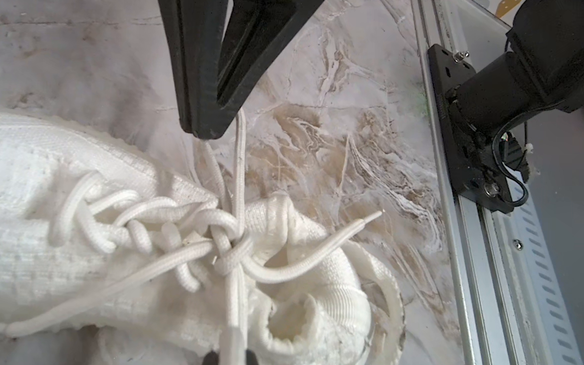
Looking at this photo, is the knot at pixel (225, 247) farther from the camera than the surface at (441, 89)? Nope.
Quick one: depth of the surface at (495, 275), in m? Around 0.328 m.
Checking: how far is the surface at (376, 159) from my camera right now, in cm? Around 30.6 cm.
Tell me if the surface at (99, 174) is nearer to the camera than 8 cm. Nope.
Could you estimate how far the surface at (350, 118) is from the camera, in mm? Around 312 mm.
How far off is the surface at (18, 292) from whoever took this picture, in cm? Around 10.0 cm.
